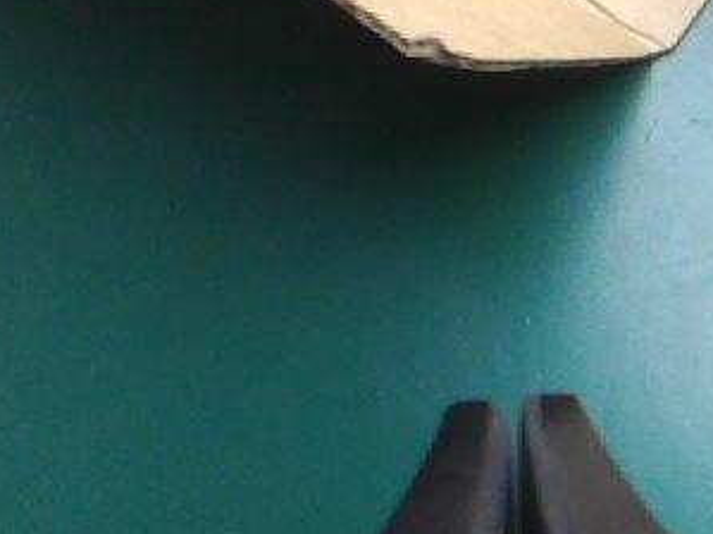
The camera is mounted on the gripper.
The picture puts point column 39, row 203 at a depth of two hundred forty millimetres.
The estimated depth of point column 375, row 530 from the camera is two hundred ten millimetres.
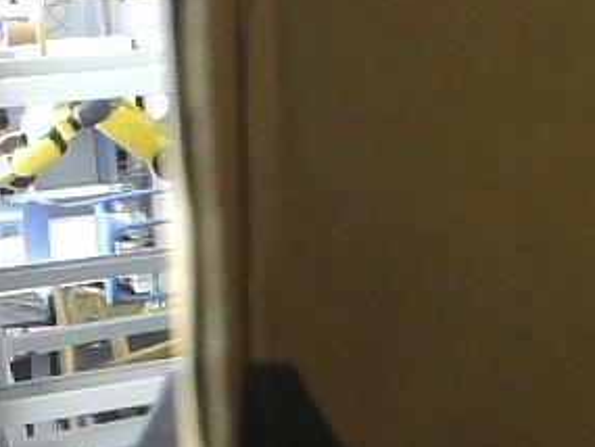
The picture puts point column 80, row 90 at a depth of one thousand six hundred seventy-nine millimetres.
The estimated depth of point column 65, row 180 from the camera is five thousand sixty-one millimetres.
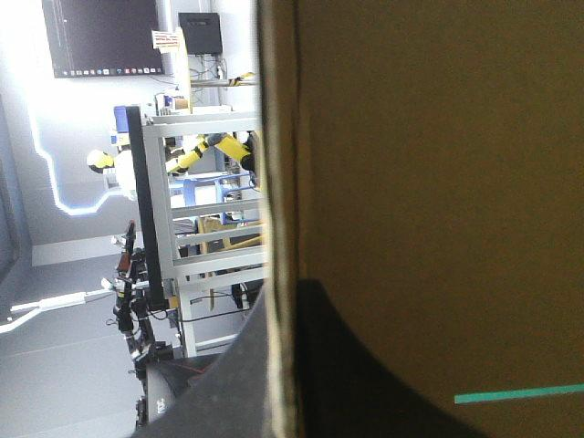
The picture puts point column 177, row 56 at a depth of two thousand nine hundred seventy-seven millimetres.
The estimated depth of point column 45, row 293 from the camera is four thousand seven hundred thirty-one millimetres.
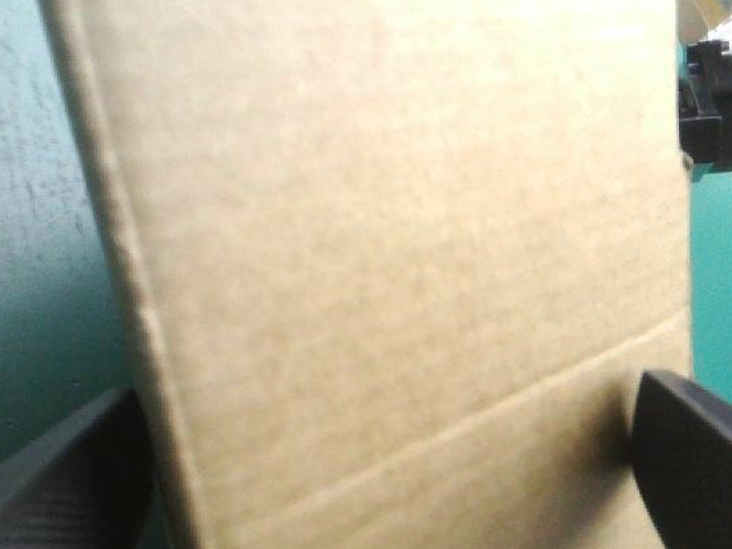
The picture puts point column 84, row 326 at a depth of three hundred seven millimetres.
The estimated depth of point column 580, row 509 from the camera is one hundred twenty millimetres.
